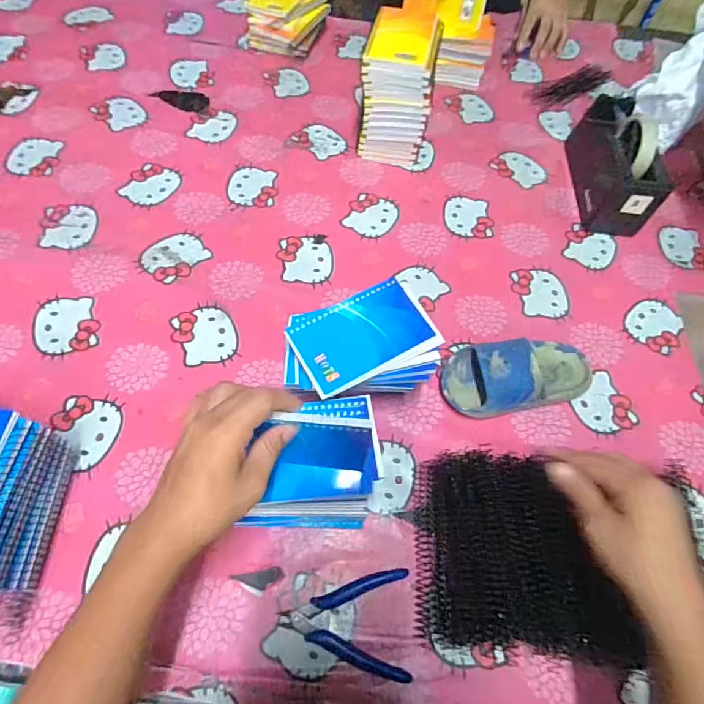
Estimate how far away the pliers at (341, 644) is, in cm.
42.3
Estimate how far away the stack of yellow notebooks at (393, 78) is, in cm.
68.5
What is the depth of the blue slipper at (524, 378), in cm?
52.9
